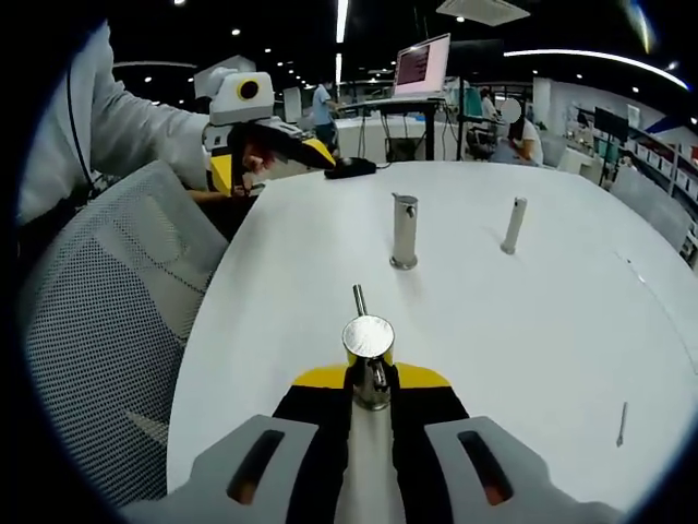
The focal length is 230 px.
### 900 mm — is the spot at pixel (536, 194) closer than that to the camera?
Yes.

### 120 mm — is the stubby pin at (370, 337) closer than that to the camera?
Yes.

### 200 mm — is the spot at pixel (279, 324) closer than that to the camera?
Yes.

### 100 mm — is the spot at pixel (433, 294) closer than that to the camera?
No.

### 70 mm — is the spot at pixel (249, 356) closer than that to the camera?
No.

